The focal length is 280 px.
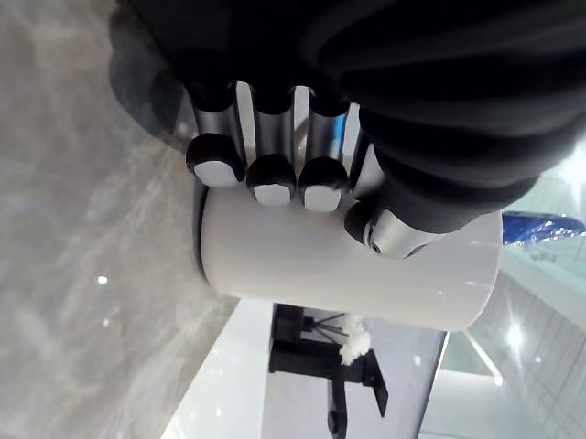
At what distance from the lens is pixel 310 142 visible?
102 millimetres

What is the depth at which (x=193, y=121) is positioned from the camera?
101mm

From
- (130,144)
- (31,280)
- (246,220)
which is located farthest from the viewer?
(246,220)

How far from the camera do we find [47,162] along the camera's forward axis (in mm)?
54

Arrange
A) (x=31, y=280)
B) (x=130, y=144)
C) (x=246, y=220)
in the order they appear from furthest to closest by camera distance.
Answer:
(x=246, y=220) → (x=130, y=144) → (x=31, y=280)

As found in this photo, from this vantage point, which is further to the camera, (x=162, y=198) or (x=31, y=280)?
(x=162, y=198)

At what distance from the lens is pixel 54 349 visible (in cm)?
6.0

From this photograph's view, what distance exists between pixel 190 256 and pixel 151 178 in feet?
0.15

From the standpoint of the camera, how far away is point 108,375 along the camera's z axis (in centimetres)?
7.9

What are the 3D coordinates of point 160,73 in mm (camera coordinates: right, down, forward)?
(-42, -46, 83)

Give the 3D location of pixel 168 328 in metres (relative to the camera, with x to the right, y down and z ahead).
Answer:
(-0.053, 0.040, 0.111)

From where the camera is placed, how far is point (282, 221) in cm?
12.5

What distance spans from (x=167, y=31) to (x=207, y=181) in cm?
4.7

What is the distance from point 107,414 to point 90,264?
0.157ft

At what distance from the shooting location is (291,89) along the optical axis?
0.09 meters

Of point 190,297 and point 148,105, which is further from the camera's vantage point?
point 190,297

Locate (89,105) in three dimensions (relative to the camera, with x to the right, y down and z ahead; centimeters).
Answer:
(-4.7, -2.7, 6.1)

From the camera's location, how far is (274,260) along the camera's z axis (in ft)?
0.41

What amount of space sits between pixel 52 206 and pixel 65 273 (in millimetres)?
15

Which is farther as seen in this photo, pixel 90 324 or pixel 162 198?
pixel 162 198

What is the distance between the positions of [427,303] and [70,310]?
12.8 centimetres

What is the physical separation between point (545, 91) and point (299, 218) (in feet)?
0.31

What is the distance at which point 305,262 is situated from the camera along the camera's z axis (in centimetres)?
12.5
